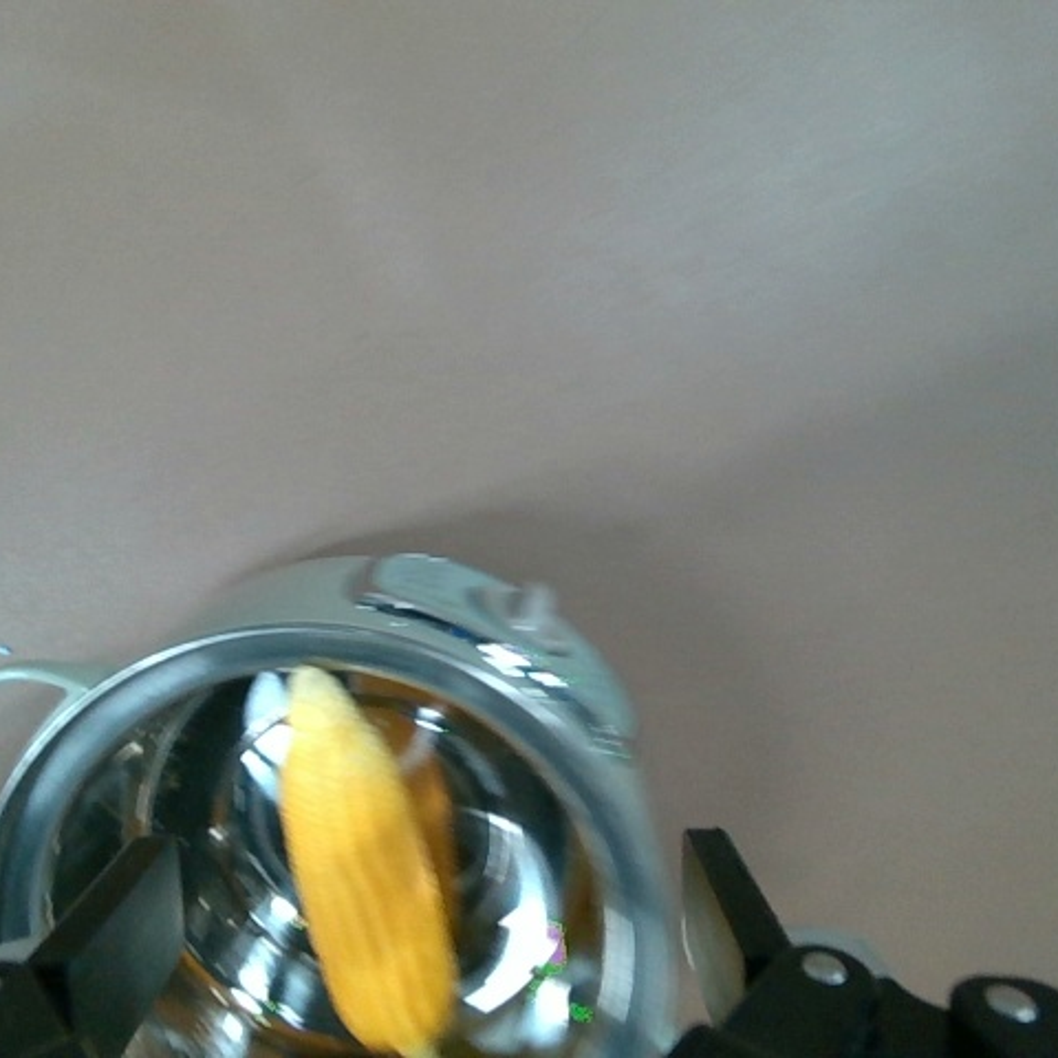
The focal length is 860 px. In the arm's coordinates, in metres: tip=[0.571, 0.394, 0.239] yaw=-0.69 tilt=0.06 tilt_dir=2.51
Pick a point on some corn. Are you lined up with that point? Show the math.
Corn: pixel (366, 882)
Where the gripper would land: (475, 687)
Gap right in the image ≈ -0.041 m
Gap up in the image ≈ -0.078 m
Image right, in the arm's axes = (cos(yaw), sin(yaw)) = (cos(-0.69), sin(-0.69)) = (0.771, -0.637)
Image up, in the arm's axes = (-sin(yaw), cos(yaw)) = (0.637, 0.771)
Move = gap right · image right + gap up · image up = -0.041 · (0.771, -0.637) + (-0.078) · (0.637, 0.771) = (-0.081, -0.034) m
Goal = tip + move = (0.571, 0.394) + (-0.081, -0.034) = (0.490, 0.360) m
Length of the move = √((-0.081)² + (-0.034)²) = 0.088 m
Lined up (within 0.02 m)? 0.088 ≥ 0.02, so no
